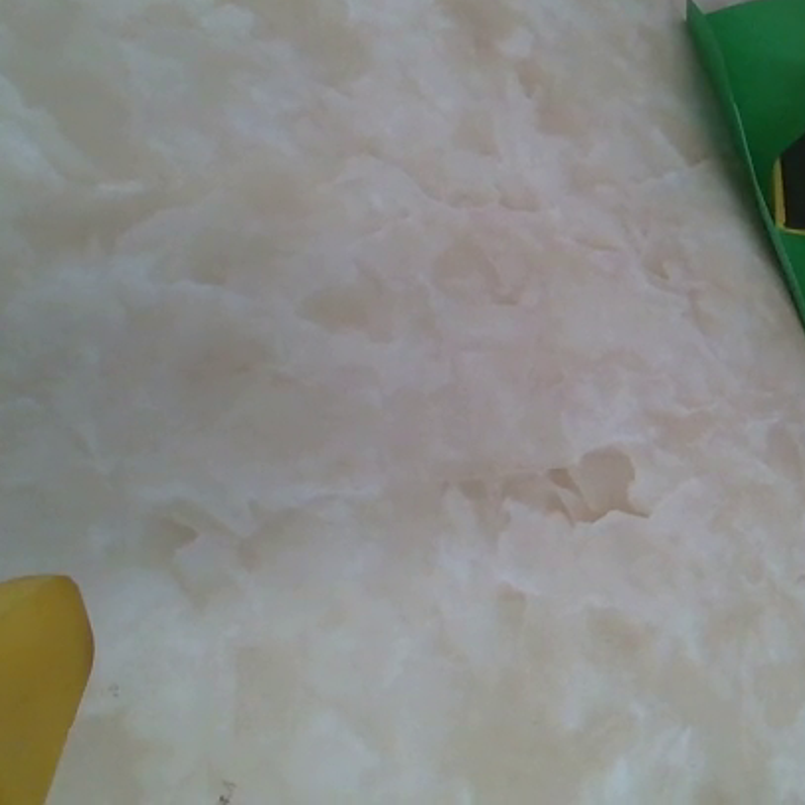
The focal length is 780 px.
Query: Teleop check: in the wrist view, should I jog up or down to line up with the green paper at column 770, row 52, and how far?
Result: Go 29 millimeters up.
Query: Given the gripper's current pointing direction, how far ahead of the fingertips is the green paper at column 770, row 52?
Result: Estimated 356 millimeters.
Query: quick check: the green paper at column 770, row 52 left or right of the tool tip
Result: Right, that's it.
